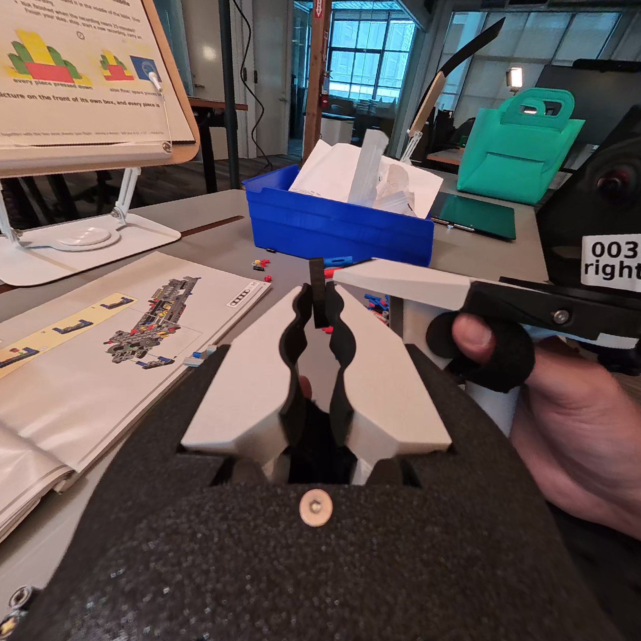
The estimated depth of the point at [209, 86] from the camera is 3.874 m.
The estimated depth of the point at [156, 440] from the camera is 0.065 m.
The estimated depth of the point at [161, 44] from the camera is 0.360 m.
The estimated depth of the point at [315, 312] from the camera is 0.142 m.
